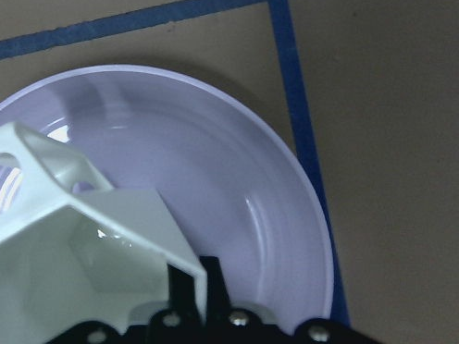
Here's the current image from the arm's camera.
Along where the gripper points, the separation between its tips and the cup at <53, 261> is 2.8 cm.
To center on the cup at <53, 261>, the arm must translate left.
